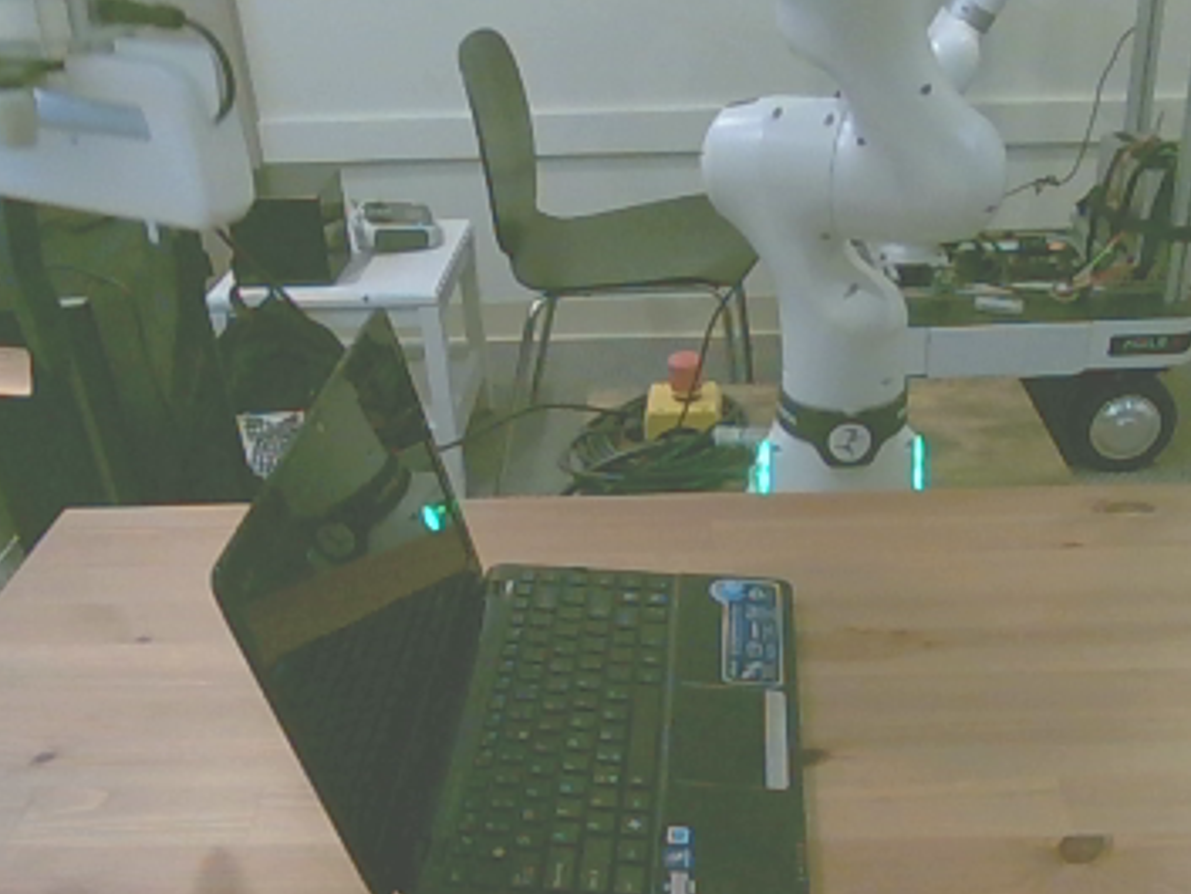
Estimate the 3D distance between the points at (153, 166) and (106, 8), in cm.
7.1
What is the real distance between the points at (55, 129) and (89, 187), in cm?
2.9
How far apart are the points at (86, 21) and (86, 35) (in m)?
0.006
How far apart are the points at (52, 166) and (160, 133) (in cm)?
7.7
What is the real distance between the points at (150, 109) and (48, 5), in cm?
5.9
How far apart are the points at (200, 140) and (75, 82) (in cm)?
6.9
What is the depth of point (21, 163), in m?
0.650
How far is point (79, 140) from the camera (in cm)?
62.7
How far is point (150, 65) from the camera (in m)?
0.589
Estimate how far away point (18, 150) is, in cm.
64.7
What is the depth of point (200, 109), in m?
0.602
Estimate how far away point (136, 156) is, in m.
0.616
